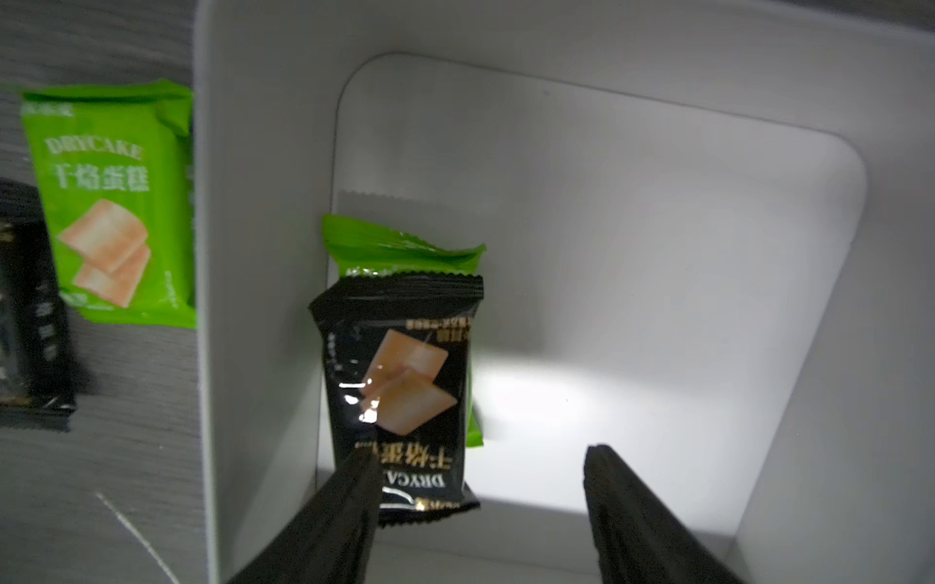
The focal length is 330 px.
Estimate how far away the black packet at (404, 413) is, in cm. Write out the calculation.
Physical size ≈ 7.1 cm
Edges: (394, 274), (412, 522)
Apparent size = √((412 - 394)² + (522 - 274)²) = 249 px
Distance from the camera = focal length × physical size / apparent size = 330 × 7.1 / 249 = 9.4 cm
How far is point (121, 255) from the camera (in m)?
0.106
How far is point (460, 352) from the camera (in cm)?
9.4
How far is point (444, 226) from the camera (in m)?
0.110
